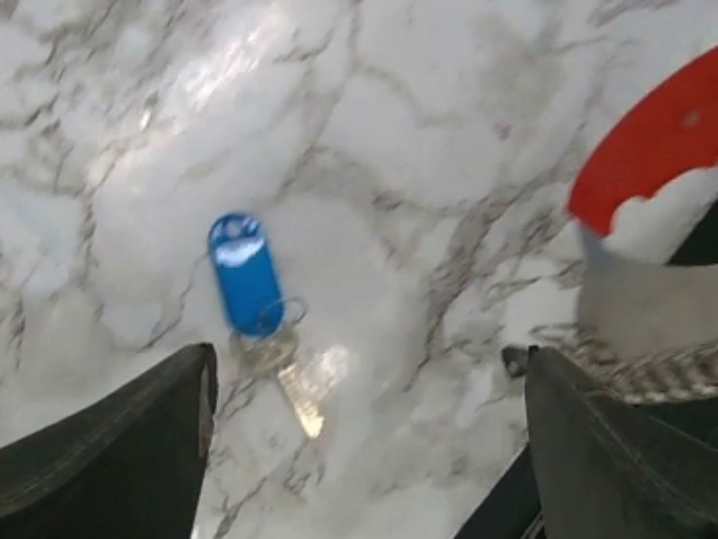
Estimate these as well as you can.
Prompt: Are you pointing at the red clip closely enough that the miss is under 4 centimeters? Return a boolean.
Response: False

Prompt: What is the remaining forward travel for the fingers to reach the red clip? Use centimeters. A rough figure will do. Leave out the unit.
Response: 8

